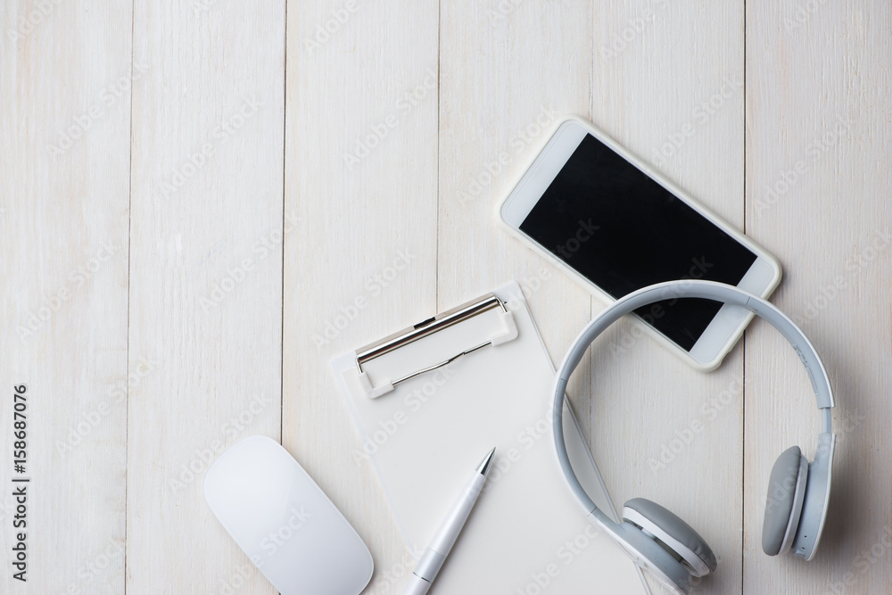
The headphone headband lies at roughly 39.6 cm from the camera.
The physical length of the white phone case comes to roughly 14.5 cm.
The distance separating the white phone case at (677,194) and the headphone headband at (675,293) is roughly 6.7 cm.
